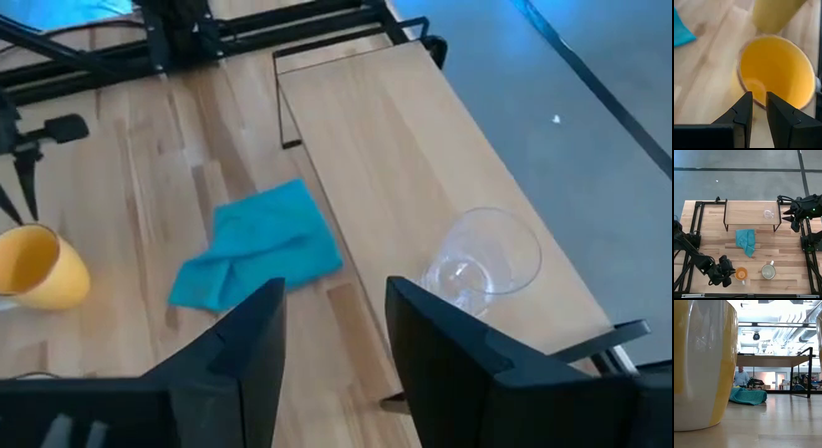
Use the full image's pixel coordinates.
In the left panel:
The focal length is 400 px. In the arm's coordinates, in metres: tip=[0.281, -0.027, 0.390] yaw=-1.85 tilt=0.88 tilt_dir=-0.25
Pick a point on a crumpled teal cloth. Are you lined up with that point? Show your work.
Crumpled teal cloth: pixel (258, 255)
Spot straight below the gripper: (326, 416)
Offset right in the picture: about -0.085 m
Offset up in the picture: about 0.194 m
Picture right, in the arm's axes = (cos(yaw), sin(yaw)) = (cos(-1.85), sin(-1.85)) = (-0.276, -0.961)
Picture up, in the arm's axes = (-sin(yaw), cos(yaw)) = (0.961, -0.276)
Move = offset right * picture right + offset up * picture up = -0.085 * (-0.276, -0.961) + 0.194 * (0.961, -0.276) = (0.210, 0.028) m
New position = tip + move = (0.281, -0.027) + (0.210, 0.028) = (0.491, 0.001) m
Distance to move = sqrt(0.210^2 + 0.028^2) = 0.212 m
Lined up (within 0.02 m)? 0.212 >= 0.02, so no
